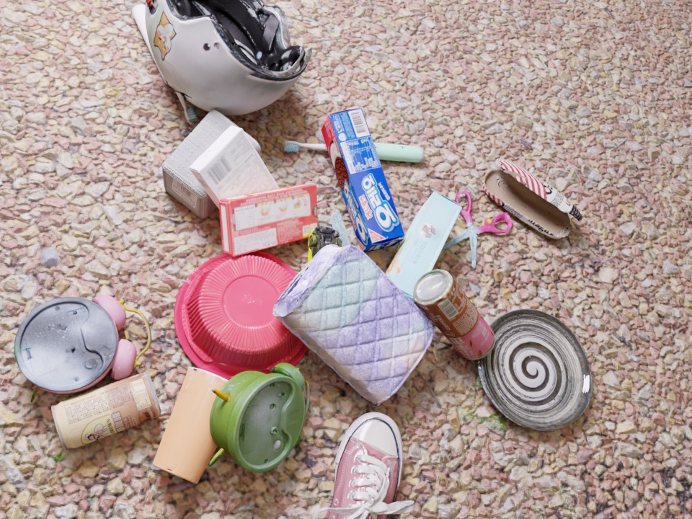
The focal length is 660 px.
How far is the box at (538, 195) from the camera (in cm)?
105.5
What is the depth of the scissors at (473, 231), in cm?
103.0
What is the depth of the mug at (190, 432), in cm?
80.5
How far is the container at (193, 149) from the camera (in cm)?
93.1
